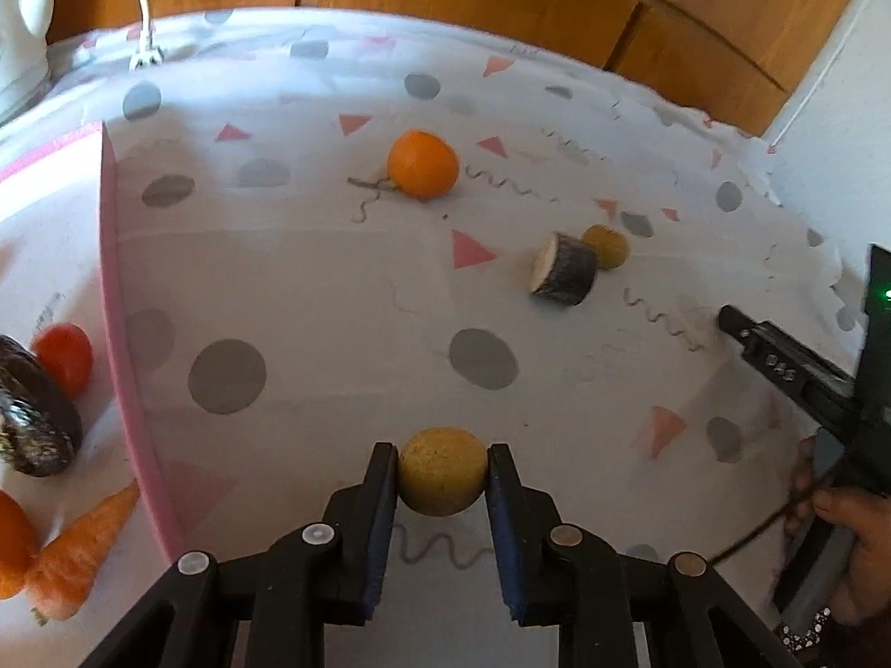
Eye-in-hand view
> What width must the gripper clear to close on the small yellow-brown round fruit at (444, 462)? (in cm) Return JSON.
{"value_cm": 2.3}
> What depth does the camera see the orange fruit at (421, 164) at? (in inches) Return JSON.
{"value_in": 7.7}
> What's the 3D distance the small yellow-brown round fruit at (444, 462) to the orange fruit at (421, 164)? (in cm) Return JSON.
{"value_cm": 15.4}
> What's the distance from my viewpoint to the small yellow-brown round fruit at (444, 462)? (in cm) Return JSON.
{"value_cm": 10.3}
